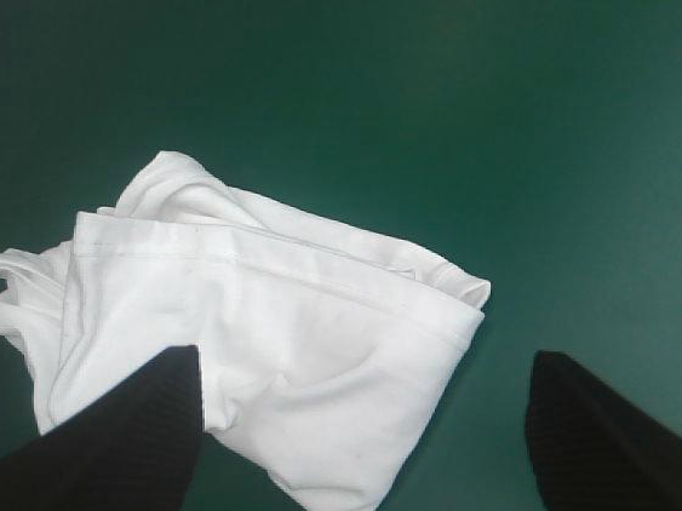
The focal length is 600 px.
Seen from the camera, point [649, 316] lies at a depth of 0.28 meters.
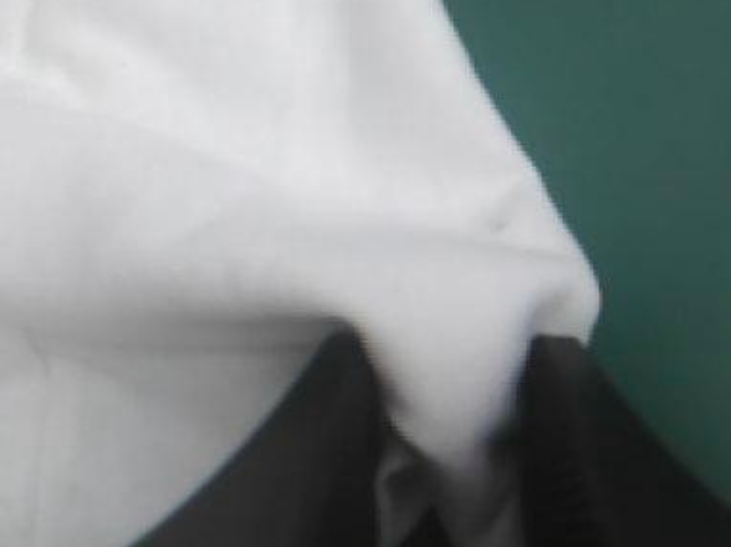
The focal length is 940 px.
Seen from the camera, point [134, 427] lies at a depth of 0.13 meters.
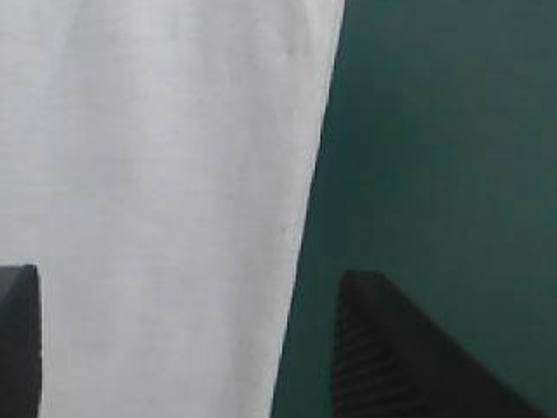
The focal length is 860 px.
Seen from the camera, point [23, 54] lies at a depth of 0.24 meters.
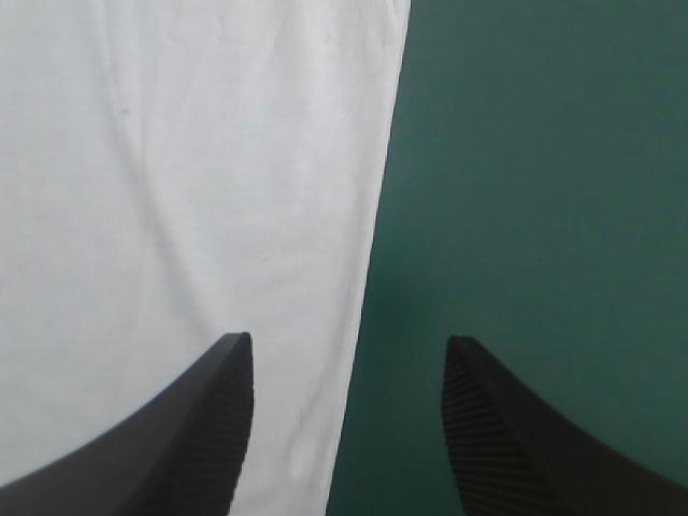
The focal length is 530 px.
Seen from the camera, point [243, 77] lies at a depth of 0.31 meters.
